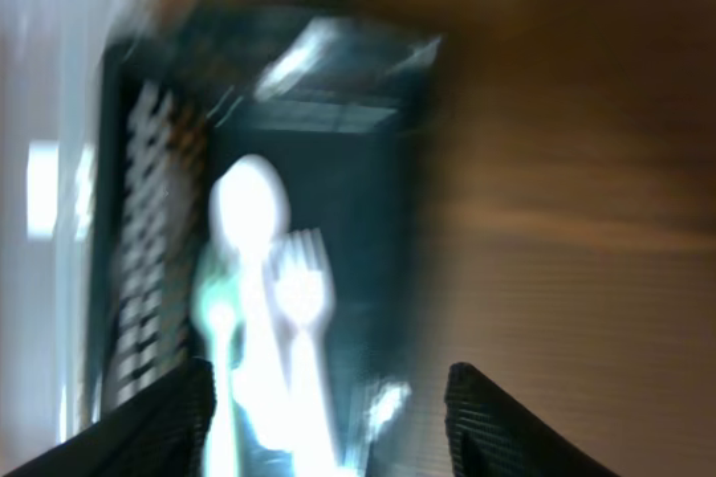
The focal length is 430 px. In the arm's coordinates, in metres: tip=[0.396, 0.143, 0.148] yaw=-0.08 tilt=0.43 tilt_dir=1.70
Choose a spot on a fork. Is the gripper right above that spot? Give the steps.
Fork: pixel (302, 289)
Where the gripper would land: (354, 293)
Offset right in the picture ≈ -0.030 m
Offset up in the picture ≈ 0.002 m
Picture right, in the arm's axes = (cos(yaw), sin(yaw)) = (cos(-0.08), sin(-0.08)) = (0.997, -0.080)
Picture up, in the arm's axes = (-sin(yaw), cos(yaw)) = (0.080, 0.997)
Move = offset right × picture right + offset up × picture up = -0.030 × (0.997, -0.080) + 0.002 × (0.080, 0.997) = (-0.030, 0.004) m
Target = tip + move = (0.396, 0.143) + (-0.030, 0.004) = (0.366, 0.147) m
Length of the move = √((-0.030)² + 0.004²) = 0.030 m
Lined up (within 0.02 m)? 0.030 ≥ 0.02, so no
